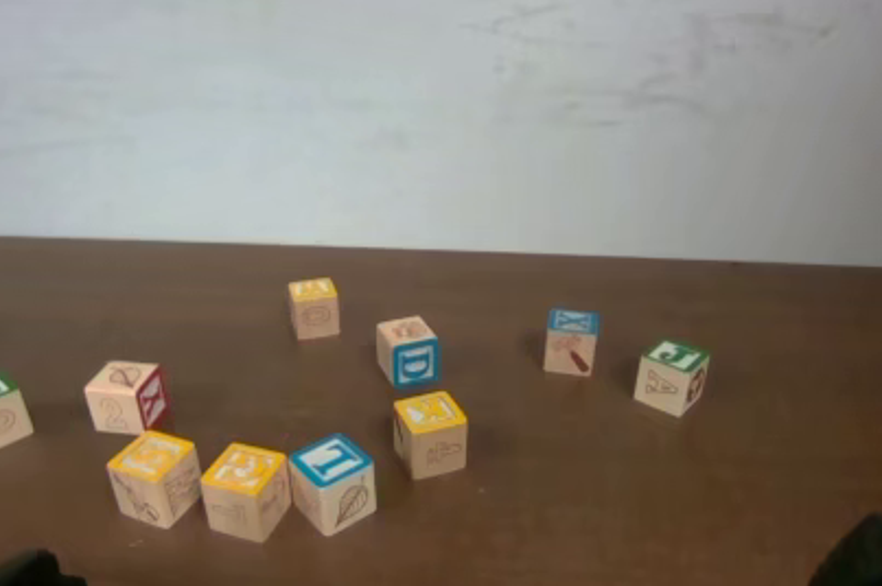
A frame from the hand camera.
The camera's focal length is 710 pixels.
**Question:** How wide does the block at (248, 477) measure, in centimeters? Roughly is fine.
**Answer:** 4 centimeters.

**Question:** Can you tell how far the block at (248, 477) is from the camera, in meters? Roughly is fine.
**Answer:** 0.33 meters.

